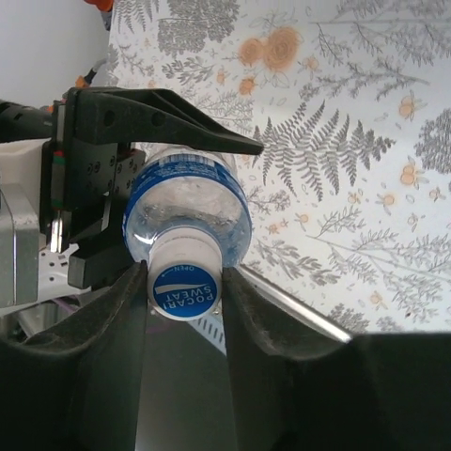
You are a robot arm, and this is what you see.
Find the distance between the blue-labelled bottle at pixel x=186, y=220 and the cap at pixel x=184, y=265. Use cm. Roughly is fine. 4
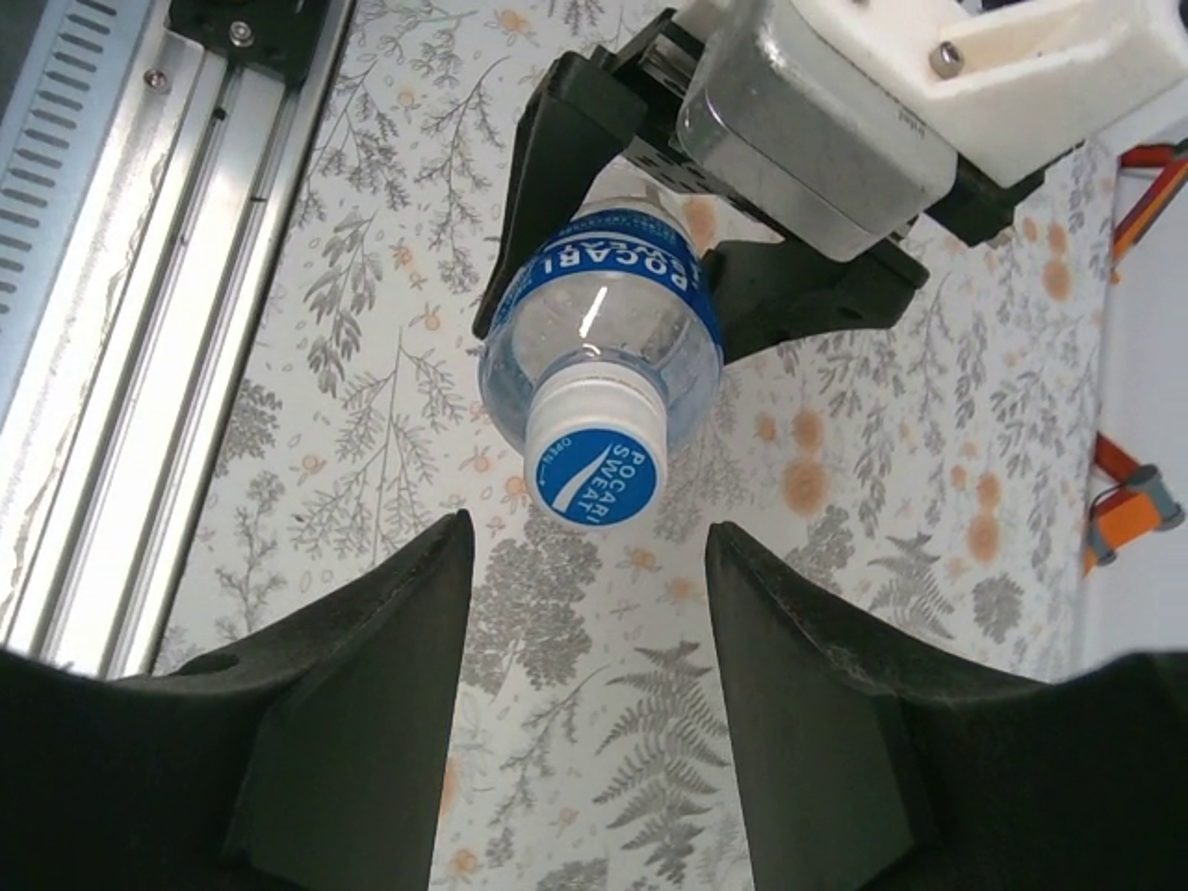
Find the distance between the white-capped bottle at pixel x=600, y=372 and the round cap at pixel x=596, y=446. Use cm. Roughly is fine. 2
